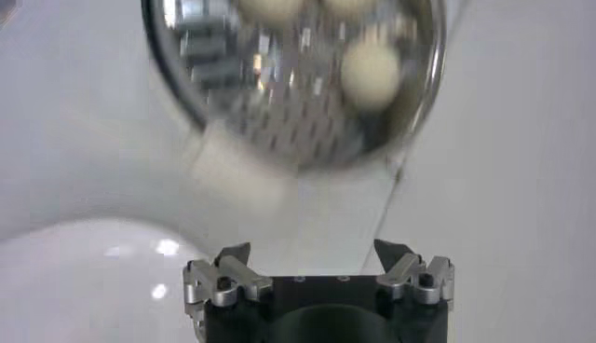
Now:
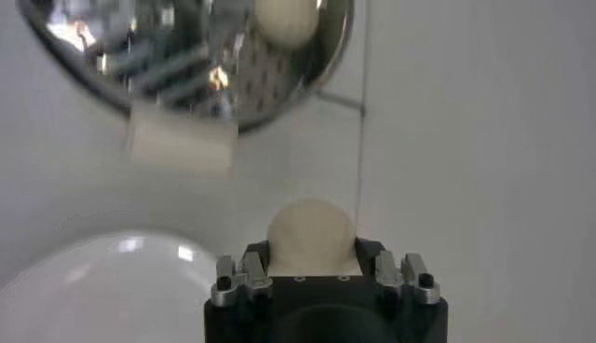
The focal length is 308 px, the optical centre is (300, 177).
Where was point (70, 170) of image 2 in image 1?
[110, 153]
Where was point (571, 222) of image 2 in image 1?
out of view
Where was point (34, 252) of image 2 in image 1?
[45, 220]
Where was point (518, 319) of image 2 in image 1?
out of view
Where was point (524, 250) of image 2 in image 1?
out of view
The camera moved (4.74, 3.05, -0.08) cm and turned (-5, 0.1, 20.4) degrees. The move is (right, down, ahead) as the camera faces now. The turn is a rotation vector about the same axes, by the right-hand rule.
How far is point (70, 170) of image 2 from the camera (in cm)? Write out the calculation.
Match in image 1: (110, 153)
Lens distortion: small
Without the rotation = (110, 153) rotated by (5, -0.1, -20.4) degrees = (108, 195)
Disparity in x = 108 - 70 = 38 px
Pixels from centre = 108 - 300 = -192 px
Depth = (focal length * move right - pixels from centre * move ahead) / disparity = (308 * 4.74 - (-192) * (-0.08)) / 38 = (1459.92 - 15.36) / 38 = 1444.56 / 38 = 38.0 cm
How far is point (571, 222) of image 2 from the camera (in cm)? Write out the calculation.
Match in image 1: out of view, so can't triangulate
Depth by eye ~ 84.4 cm
